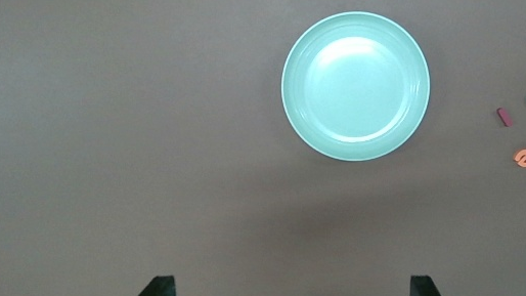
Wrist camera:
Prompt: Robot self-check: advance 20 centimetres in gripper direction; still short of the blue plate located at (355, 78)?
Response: yes

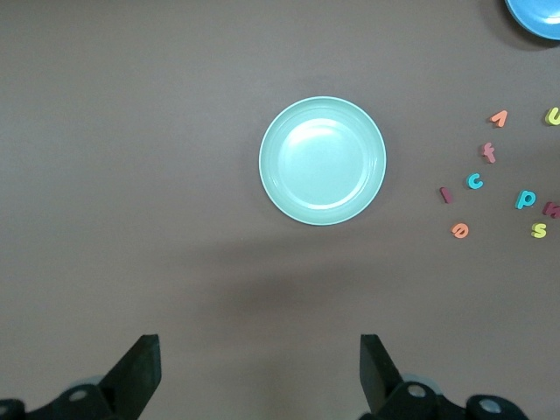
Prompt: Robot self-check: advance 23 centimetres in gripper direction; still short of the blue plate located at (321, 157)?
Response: yes

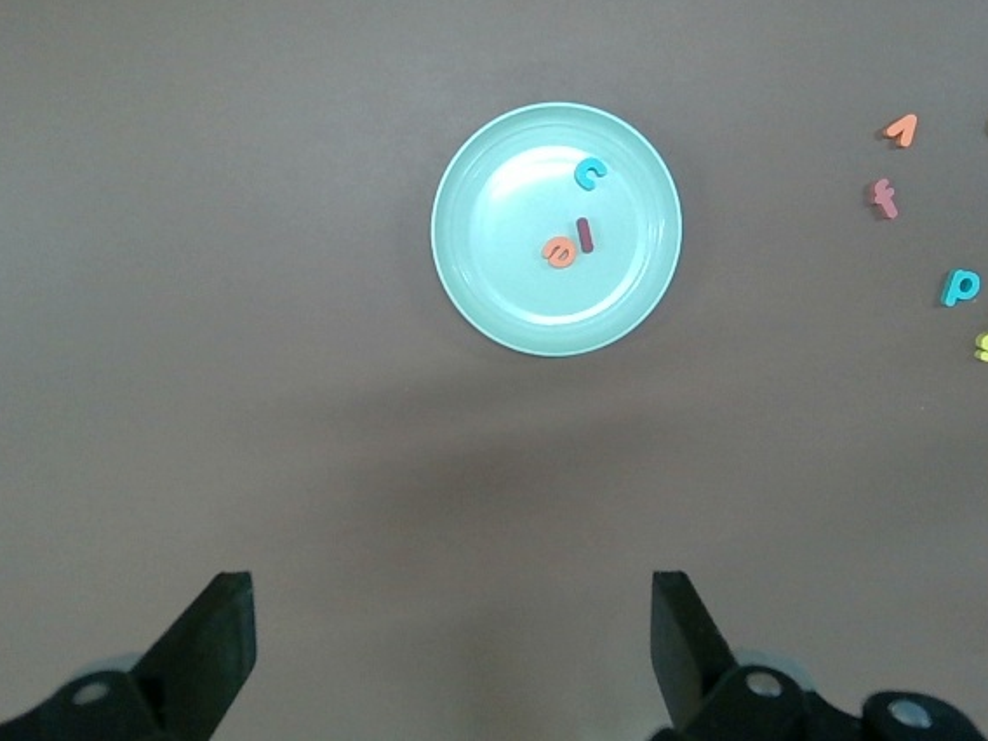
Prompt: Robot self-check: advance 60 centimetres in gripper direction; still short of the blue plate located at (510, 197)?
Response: no

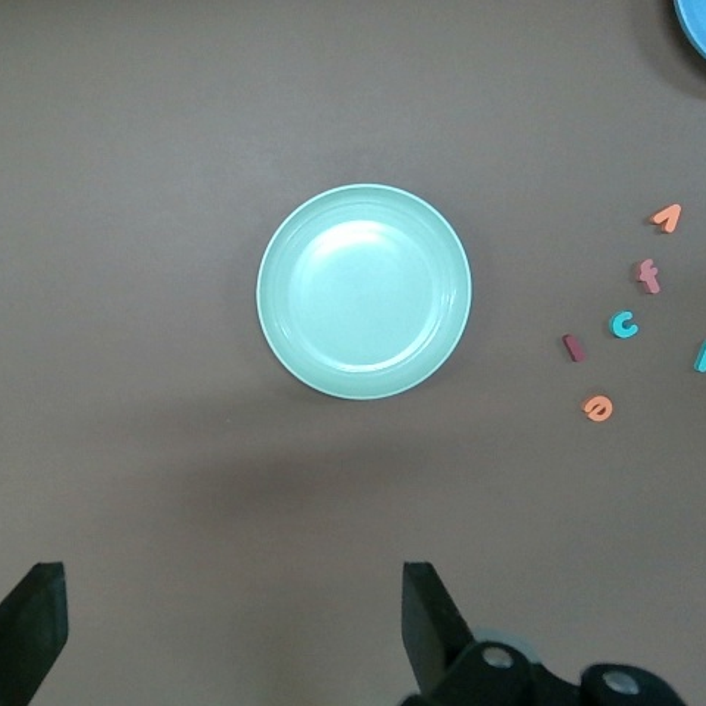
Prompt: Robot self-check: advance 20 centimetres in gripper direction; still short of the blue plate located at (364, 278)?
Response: yes

